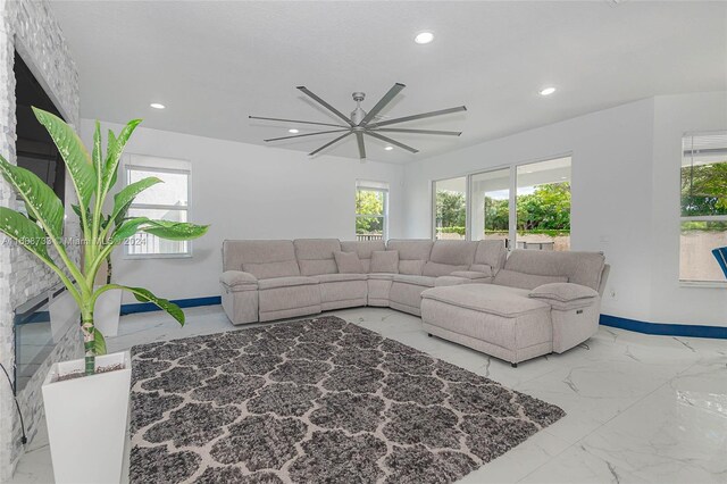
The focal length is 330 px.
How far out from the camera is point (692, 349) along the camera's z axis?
325 cm

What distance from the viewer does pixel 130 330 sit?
3830mm

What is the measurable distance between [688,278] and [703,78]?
211 cm

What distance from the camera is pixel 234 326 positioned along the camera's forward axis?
13.1 ft

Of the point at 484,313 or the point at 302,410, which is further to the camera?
the point at 484,313

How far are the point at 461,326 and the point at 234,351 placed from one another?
2178mm

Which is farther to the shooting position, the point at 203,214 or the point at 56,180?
the point at 203,214

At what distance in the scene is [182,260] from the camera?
5.00 meters

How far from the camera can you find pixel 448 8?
221cm

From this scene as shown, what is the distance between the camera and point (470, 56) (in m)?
2.82

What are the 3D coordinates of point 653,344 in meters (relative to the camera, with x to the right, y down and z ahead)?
(2.99, 1.06, 3.39)

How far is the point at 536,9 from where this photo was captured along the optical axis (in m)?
2.24

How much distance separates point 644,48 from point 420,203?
4450mm

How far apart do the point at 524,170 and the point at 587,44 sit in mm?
2587

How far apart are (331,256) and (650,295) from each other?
4224 millimetres

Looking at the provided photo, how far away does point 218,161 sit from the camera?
17.3 ft

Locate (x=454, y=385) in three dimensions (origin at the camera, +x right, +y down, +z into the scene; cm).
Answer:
(67, 106, 242)

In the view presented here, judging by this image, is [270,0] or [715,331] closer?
[270,0]

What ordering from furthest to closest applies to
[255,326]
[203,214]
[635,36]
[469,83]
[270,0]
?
[203,214] → [255,326] → [469,83] → [635,36] → [270,0]

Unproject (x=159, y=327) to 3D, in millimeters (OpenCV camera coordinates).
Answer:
(-2438, 1026, 3934)

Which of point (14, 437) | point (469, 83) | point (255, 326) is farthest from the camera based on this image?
point (255, 326)

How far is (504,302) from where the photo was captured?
2.90 meters

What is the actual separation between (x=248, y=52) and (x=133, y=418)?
2794 millimetres
